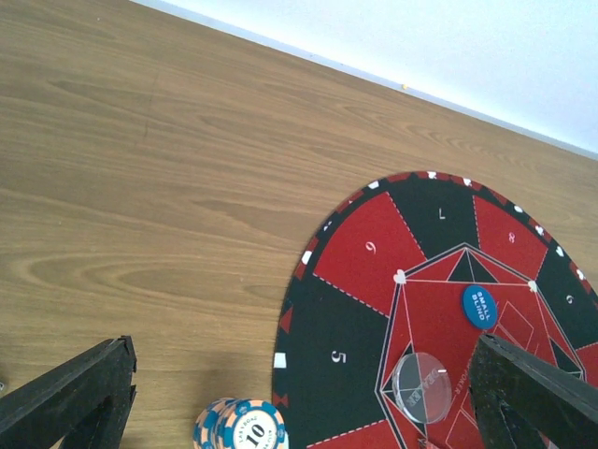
> Left or right: which way must the jaws travel to line up with the blue round disc at (480, 309)?
Should be right.
> Suppose you drive the end effector forward by 7 in. Would you still come up short of the blue round disc at (480, 309)? (Y/N)
Y
